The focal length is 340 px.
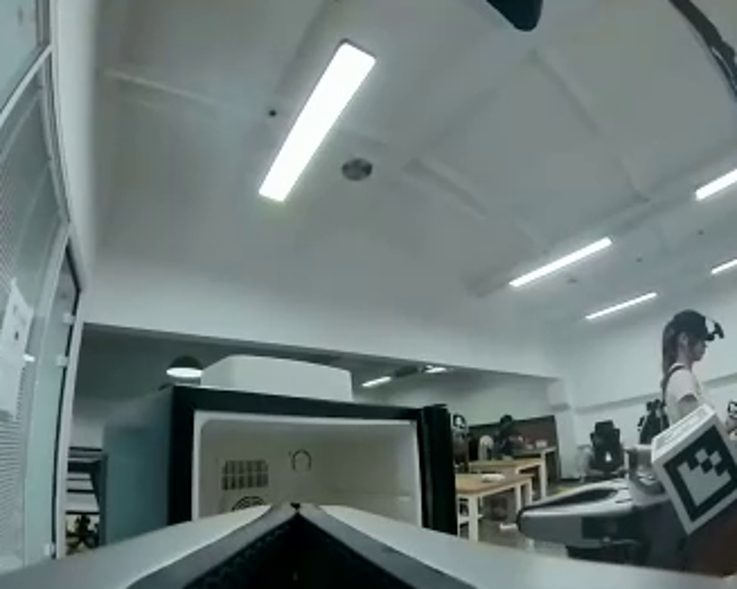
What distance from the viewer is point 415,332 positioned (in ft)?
13.620

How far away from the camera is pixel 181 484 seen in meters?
0.229

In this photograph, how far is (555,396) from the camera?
5732 millimetres

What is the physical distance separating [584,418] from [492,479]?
3539 mm

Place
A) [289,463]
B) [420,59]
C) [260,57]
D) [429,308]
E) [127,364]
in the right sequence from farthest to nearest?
[429,308]
[127,364]
[420,59]
[260,57]
[289,463]

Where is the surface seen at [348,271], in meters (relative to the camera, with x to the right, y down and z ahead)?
(-0.222, -0.256, 3.842)

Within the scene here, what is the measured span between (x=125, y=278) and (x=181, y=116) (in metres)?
1.383

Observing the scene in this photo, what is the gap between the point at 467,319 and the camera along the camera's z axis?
191.73 inches

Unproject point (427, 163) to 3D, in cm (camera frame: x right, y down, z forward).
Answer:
(55.6, -120.1, 313.8)

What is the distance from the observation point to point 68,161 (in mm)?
1192

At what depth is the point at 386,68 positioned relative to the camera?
231.2 cm

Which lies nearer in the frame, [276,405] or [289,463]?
[276,405]

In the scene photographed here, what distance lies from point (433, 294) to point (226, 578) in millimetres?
4627

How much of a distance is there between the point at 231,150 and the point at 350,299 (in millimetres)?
1933

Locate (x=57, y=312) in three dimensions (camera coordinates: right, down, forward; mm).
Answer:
(-1994, 61, 1642)

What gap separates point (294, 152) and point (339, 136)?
33.66 inches

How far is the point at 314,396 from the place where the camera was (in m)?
0.453

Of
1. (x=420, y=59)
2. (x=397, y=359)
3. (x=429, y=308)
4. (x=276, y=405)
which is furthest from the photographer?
(x=429, y=308)

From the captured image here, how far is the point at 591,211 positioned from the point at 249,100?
12.792 feet

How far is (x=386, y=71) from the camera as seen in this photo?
233.0 cm

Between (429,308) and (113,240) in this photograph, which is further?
(429,308)

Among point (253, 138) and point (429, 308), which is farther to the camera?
point (429, 308)

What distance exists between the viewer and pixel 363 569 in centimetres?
6.8
